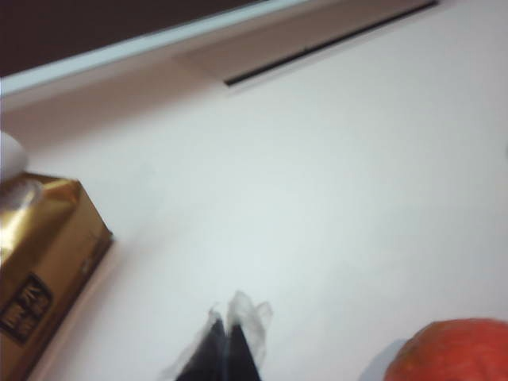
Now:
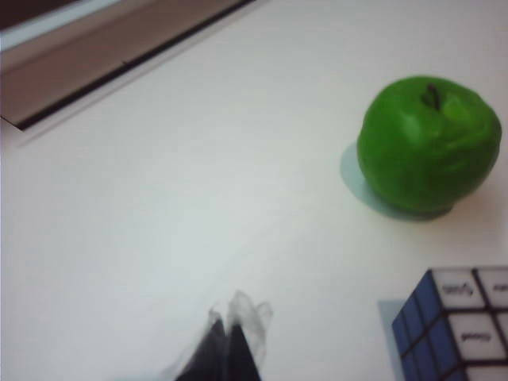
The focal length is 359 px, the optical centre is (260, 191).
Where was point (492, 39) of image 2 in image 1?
out of view
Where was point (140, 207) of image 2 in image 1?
[317, 154]
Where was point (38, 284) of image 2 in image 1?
[242, 189]
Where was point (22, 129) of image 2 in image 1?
[228, 85]
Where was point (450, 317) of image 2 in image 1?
out of view
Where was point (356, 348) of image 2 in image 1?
out of view
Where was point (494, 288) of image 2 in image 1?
out of view
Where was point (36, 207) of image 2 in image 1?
[239, 139]
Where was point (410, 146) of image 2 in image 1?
out of view
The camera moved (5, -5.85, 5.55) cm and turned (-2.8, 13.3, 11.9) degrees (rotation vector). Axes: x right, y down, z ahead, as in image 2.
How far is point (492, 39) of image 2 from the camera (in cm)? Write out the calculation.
In image 1: out of view, so can't triangulate
Estimated depth ≈ 40.3 cm
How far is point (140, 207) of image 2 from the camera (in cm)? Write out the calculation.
In image 1: (317, 154)
Lens distortion: small
Corrected for the turn = (317, 154) rotated by (2.8, -13.3, -11.9) degrees = (223, 134)
Parallax in x = 223 − 140 = 83 px
Pixels from centre = 223 − 260 = -37 px
Depth = (focal length × move right − pixels from centre × move ahead) / parallax = (359 × 5 − (-37) × 5.55) / 83 = (1795 − (-205.35)) / 83 = 2000.35 / 83 = 24.1 cm
